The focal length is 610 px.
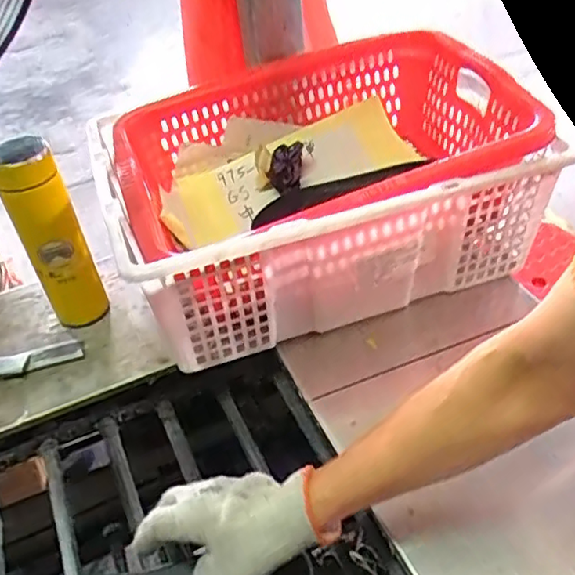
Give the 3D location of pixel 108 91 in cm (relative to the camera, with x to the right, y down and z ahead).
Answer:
(-76.1, -83.4, 261.1)

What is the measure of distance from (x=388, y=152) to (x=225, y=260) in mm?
413

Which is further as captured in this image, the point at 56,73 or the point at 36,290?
the point at 56,73

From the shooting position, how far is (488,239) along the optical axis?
26.62 inches

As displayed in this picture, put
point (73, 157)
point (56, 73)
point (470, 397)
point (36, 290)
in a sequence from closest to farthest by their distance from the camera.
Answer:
1. point (470, 397)
2. point (36, 290)
3. point (73, 157)
4. point (56, 73)

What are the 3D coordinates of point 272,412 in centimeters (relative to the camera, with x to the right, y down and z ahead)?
(-2.1, 17.2, 84.4)

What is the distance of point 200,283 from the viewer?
580 millimetres

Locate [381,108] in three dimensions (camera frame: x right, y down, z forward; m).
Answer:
(0.131, -0.251, 0.862)

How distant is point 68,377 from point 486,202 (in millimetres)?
485

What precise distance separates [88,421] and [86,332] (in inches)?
4.13

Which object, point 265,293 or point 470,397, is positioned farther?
point 265,293

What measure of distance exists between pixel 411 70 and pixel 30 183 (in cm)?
51.4

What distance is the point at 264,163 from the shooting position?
0.790 m

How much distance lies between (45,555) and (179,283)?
1.652 feet

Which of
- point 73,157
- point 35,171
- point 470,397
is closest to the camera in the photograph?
point 470,397

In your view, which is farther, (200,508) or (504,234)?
(504,234)

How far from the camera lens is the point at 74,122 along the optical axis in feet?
8.301

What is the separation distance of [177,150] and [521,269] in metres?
0.456

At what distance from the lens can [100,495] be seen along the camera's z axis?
2.730 feet

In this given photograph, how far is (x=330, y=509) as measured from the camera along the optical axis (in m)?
0.458

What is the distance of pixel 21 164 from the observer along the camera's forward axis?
1.961ft

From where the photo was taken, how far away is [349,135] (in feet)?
2.831

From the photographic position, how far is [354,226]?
59.1 cm
